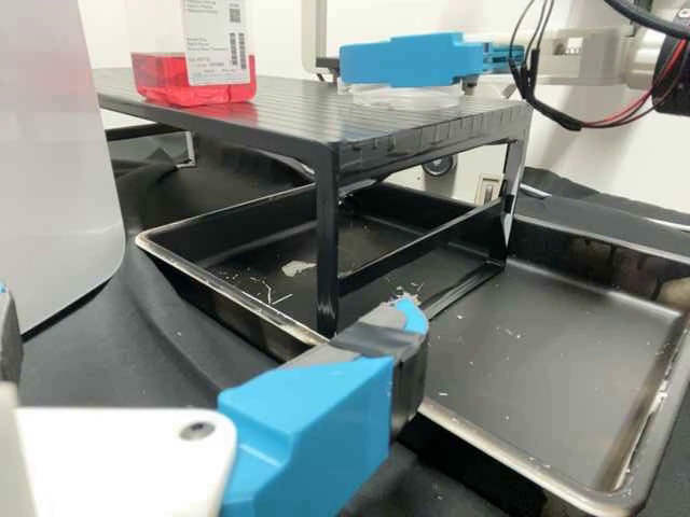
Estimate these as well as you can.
Which one's further back, the spot at <621, 259> or the spot at <261, 180>? Use a full sentence. -> Of the spot at <621, 259> and the spot at <261, 180>, the camera is farther from the spot at <261, 180>.
i need the depth for the spot at <211, 33>
Use a full sentence. -> The estimated depth of the spot at <211, 33> from the camera is 0.331 m.
Which is farther from the spot the photo was taken from, the spot at <628, 297> or the spot at <611, 182>? Use a full sentence. -> Of the spot at <628, 297> and the spot at <611, 182>, the more remote from the camera is the spot at <611, 182>.
Is the spot at <19, 67> set back farther from the camera than the spot at <129, 164>? -> no
